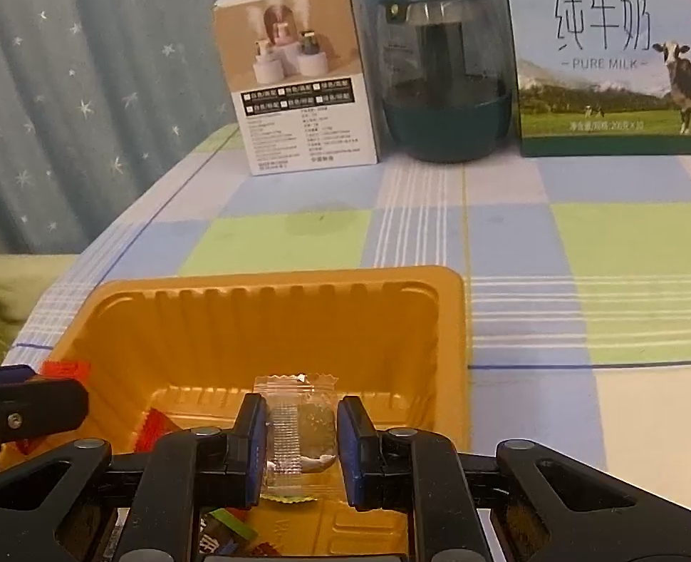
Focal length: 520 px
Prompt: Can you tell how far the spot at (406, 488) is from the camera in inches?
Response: 4

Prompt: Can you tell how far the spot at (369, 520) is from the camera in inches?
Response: 9

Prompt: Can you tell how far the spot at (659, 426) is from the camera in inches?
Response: 9

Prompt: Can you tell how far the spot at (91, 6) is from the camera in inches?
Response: 27

